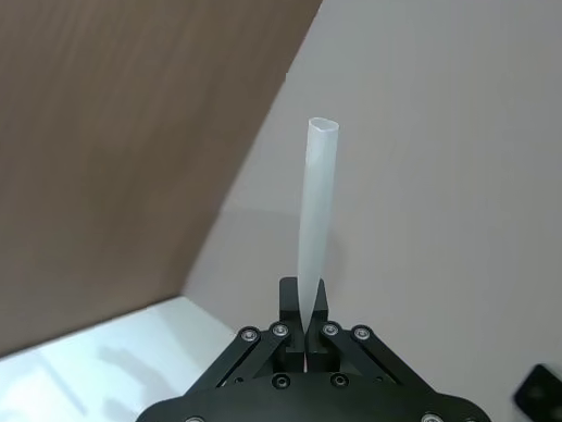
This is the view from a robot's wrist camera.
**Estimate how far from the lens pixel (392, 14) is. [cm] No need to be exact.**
68

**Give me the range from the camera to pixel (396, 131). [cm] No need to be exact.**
70

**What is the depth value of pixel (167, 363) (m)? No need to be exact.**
0.64

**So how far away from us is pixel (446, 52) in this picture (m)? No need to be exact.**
0.65

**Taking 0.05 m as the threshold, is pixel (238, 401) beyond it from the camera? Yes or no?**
Yes.

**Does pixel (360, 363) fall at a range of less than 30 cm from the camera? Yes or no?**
Yes.

